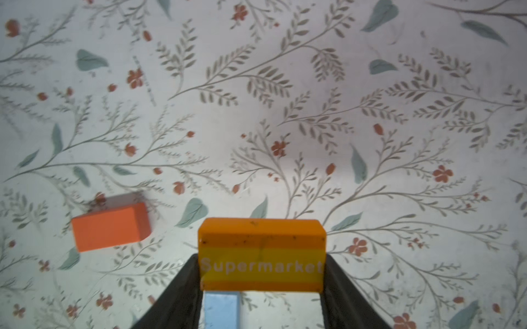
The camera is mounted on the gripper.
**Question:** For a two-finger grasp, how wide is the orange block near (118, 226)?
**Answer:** 3.0 cm

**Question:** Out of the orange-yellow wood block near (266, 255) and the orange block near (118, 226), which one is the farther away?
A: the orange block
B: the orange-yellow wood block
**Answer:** A

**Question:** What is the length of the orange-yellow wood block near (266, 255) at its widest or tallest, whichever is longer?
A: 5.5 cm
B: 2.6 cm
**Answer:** A

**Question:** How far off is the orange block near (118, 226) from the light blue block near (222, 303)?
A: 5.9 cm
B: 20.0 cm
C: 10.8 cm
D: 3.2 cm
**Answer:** C

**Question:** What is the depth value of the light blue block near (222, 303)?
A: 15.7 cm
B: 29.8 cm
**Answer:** A

